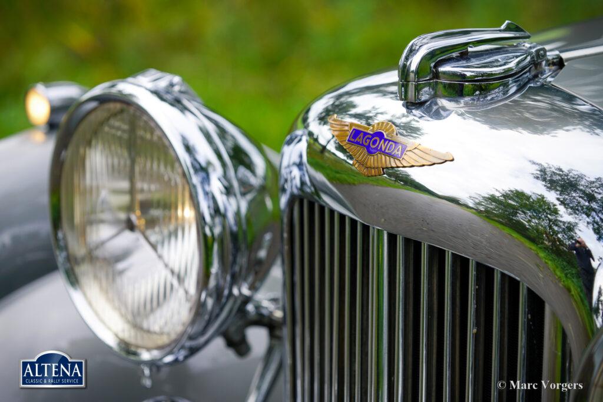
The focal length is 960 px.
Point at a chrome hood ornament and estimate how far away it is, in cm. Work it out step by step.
Pixel: (473, 63)
Edges: (398, 72), (558, 53)
Size in the image = √((558 − 398)² + (72 − 53)²) = 161 px
Physical size ≈ 14.7 cm
Distance from the camera = focal length × physical size / size in the image = 960 × 14.7 / 161 = 87.7 cm
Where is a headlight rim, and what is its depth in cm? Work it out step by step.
Pixel: (199, 193)
Edges: (141, 79), (184, 356)
Size in the image = √((184 − 141)² + (356 − 79)²) = 280 px
Physical size ≈ 29.3 cm
Distance from the camera = focal length × physical size / size in the image = 960 × 29.3 / 280 = 100.5 cm
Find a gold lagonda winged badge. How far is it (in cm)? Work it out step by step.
Pixel: (381, 147)
Edges: (331, 130), (453, 159)
Size in the image = √((453 − 331)² + (159 − 130)²) = 125 px
Physical size ≈ 11.3 cm
Distance from the camera = focal length × physical size / size in the image = 960 × 11.3 / 125 = 86.8 cm
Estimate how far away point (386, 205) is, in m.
0.858
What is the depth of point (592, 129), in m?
0.799
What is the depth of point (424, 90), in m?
0.871
